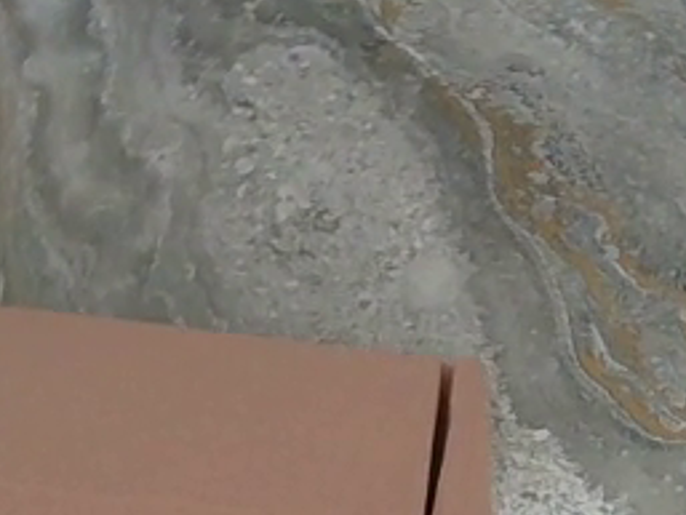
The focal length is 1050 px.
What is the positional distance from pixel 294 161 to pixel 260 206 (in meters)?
0.012

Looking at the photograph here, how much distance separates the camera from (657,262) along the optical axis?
0.219 meters

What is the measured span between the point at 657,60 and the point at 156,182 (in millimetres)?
113

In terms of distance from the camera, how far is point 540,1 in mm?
231

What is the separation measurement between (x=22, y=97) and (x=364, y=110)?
75mm

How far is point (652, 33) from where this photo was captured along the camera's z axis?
0.228 metres

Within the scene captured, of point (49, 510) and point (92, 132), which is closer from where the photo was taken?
point (49, 510)

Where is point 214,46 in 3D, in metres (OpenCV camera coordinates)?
(-0.027, -0.046, 0.236)

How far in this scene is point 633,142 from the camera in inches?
8.82

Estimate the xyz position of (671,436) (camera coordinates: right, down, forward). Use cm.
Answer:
(6.9, 3.8, 21.3)

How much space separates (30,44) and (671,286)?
149 millimetres

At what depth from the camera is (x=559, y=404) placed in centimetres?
21.6

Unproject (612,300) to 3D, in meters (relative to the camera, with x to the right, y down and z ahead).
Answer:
(0.058, 0.009, 0.219)

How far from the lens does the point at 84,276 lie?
0.754 feet

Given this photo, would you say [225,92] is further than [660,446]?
Yes

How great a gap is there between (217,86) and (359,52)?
32 mm

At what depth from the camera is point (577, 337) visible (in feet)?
0.715

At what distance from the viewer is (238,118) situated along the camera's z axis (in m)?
0.232

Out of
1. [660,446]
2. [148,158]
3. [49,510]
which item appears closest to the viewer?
[49,510]

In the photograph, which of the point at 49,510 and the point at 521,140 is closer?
the point at 49,510

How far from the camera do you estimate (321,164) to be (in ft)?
0.752

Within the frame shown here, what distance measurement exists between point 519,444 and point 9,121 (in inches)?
5.14

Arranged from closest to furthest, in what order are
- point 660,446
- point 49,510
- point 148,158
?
point 49,510
point 660,446
point 148,158
